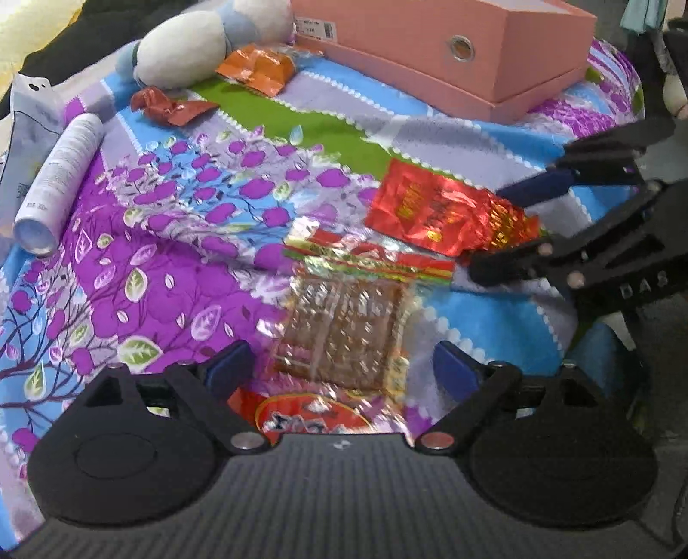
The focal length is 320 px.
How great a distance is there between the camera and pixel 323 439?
0.060 m

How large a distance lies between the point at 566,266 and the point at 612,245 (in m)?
0.023

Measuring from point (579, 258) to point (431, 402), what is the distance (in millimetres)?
95

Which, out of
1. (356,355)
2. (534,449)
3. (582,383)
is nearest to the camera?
(534,449)

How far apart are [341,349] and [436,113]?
24.0 cm

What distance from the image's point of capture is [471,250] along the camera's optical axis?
0.562ft

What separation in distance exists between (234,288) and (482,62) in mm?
252

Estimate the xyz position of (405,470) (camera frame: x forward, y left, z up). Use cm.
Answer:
(5.1, -1.2, -3.7)

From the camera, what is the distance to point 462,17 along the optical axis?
18.4cm

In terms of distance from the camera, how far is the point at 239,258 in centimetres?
18.2

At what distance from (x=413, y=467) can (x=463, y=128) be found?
0.252m

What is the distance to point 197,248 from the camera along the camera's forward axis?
0.194m

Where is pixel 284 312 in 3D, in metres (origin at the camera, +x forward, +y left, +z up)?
(0.167, 0.031, -0.022)

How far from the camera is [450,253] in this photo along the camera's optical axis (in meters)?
0.173

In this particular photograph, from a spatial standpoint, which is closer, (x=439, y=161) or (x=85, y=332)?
(x=85, y=332)

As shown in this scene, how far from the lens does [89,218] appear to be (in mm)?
206

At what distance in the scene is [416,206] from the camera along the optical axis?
0.187 meters

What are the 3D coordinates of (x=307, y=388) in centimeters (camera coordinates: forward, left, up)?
(14.6, 1.7, -5.6)

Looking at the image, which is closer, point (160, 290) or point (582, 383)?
point (582, 383)

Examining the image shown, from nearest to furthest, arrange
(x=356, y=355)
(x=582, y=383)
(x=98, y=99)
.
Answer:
(x=582, y=383) < (x=356, y=355) < (x=98, y=99)

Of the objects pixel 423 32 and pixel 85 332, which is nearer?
pixel 85 332

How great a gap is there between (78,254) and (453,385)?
285mm

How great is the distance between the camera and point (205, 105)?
294 millimetres
